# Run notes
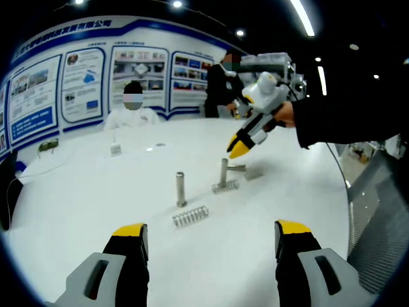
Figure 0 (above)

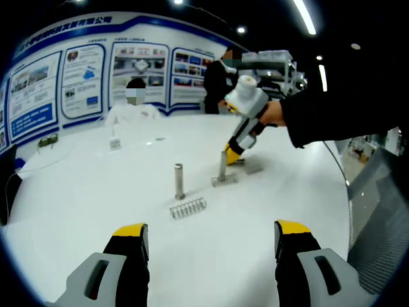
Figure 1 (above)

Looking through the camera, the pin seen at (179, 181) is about 200 millimetres away.
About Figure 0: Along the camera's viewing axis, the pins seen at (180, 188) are 200 millimetres out.
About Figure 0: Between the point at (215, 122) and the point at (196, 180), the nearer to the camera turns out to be the point at (196, 180).
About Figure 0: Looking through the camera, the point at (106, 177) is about 268 millimetres away.
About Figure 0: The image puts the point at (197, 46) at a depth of 2123 millimetres.
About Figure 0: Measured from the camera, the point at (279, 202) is 221 millimetres away.
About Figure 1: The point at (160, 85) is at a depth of 2004 millimetres.
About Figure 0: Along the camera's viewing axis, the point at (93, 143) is 510 millimetres out.
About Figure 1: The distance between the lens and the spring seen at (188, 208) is 192 millimetres.
